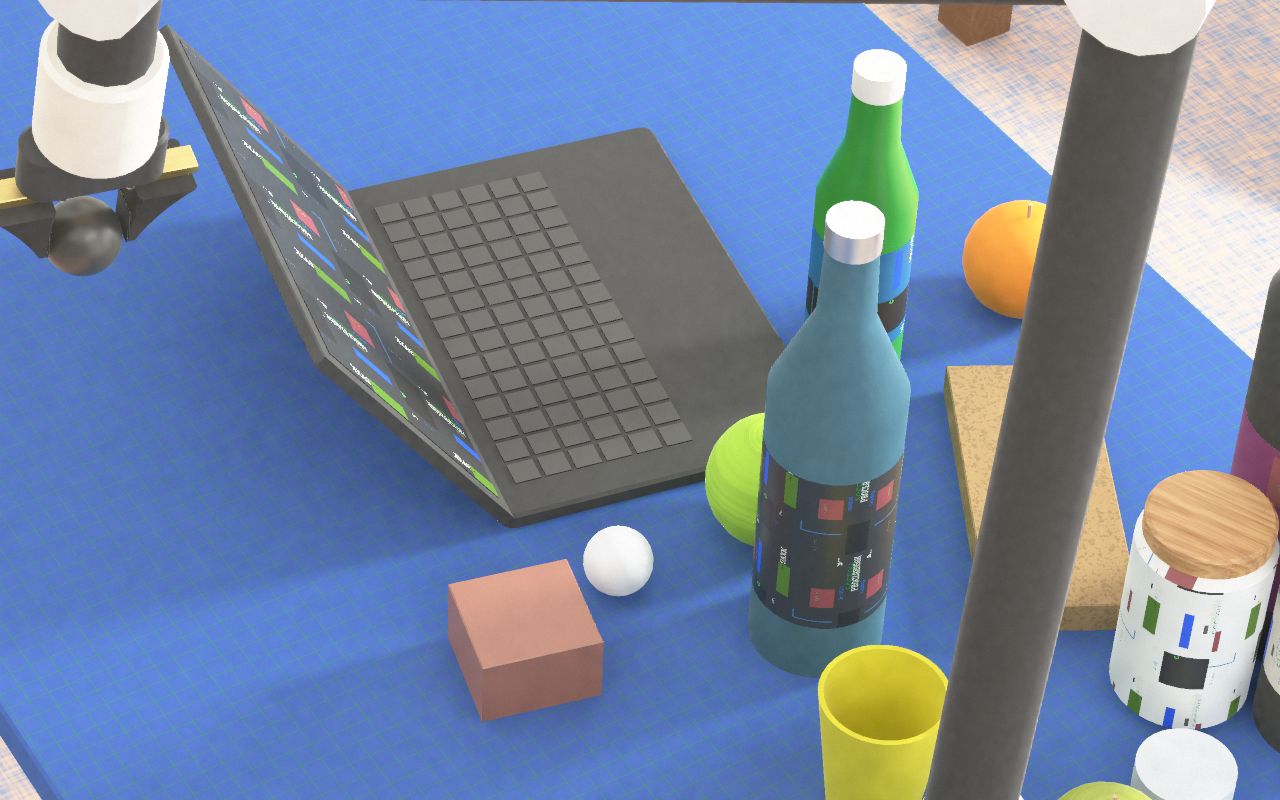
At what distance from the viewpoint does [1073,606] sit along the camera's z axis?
6.448ft

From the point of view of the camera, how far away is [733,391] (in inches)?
82.62

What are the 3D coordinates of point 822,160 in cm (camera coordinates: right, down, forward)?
(11.9, -15.6, 228.1)

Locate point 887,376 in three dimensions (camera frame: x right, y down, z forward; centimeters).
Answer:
(12.9, -1.2, 182.1)

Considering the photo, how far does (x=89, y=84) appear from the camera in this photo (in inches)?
62.93

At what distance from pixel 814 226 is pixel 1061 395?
1.913ft

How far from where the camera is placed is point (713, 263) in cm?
218.4

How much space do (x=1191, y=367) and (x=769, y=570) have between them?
0.374m

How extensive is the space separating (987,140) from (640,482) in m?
0.411

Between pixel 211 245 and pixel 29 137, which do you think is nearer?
pixel 29 137

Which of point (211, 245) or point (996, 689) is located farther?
point (211, 245)

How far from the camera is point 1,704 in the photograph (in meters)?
1.913

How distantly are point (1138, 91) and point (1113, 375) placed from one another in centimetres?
16.2

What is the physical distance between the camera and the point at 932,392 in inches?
83.52

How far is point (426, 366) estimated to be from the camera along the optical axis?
207.8 cm

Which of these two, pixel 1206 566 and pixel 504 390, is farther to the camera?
pixel 504 390

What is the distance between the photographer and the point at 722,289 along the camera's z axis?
216.6 cm
